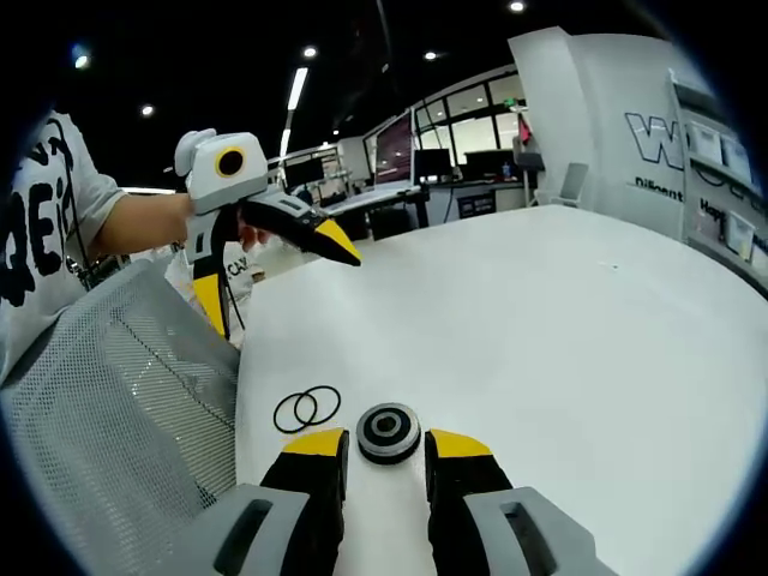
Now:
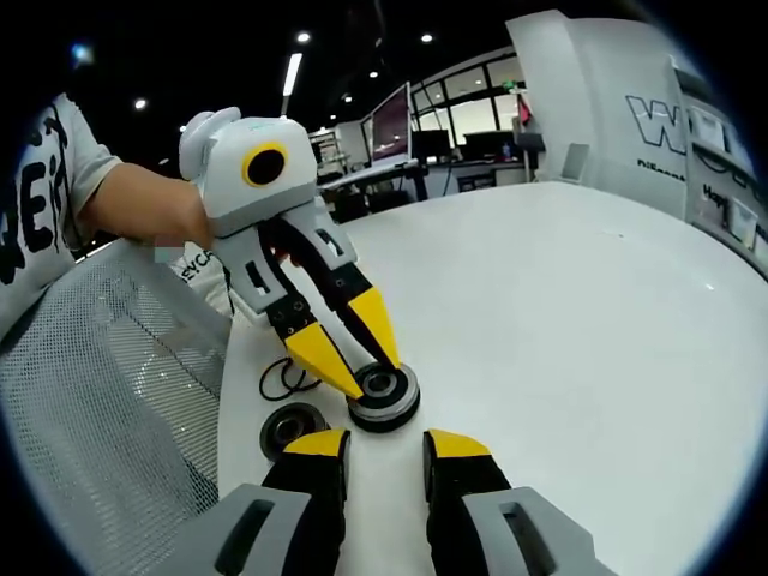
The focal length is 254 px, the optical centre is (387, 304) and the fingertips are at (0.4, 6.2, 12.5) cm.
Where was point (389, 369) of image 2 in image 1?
[394, 411]
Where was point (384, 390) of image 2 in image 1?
[390, 431]
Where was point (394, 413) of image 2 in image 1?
[398, 450]
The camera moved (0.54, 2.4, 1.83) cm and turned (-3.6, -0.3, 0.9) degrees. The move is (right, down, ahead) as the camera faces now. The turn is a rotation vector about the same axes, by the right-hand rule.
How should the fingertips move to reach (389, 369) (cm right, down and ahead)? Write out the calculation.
Match in image 1: (394, 411)
Lens distortion: too large to triangulate
Estimated depth ≈ 14.2 cm
Right of the camera = (x - centre x) × depth / focal length = (389 - 387) × 14.2 / 254 = 0.1 cm
Down from the camera = (y - centre y) × depth / focal length = (369 - 304) × 14.2 / 254 = 3.6 cm
Offset = (right, down, depth) - fingertips = (0.1, 3.6, 14.2) - (0.4, 6.2, 12.5) = (-0.3, -2.6, 1.7) cm
Would the fingertips close on that exact spot? no
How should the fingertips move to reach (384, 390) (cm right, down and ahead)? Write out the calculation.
Match in image 1: (390, 431)
Lens distortion: too large to triangulate
Estimated depth ≈ 13.1 cm
Right of the camera ≈ -0.2 cm
Down from the camera ≈ 4.6 cm
Offset = (right, down, depth) - fingertips = (-0.2, 4.6, 13.1) - (0.4, 6.2, 12.5) = (-0.6, -1.6, 0.6) cm
Would the fingertips close on that exact spot? maybe
